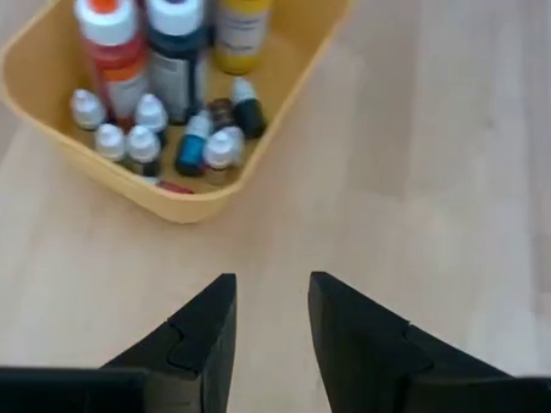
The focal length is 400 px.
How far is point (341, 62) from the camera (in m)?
0.327
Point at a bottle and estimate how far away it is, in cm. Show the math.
Location: (110, 65)
Edge pixels: (87, 66), (145, 55)
Size in pixels = √((145 - 87)² + (66 - 55)²) = 59 px
True size ≈ 3.4 cm
Distance = focal length · true size / size in pixels = 400 · 3.4 / 59 = 23.1 cm
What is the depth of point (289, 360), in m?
0.241
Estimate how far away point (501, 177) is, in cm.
30.6
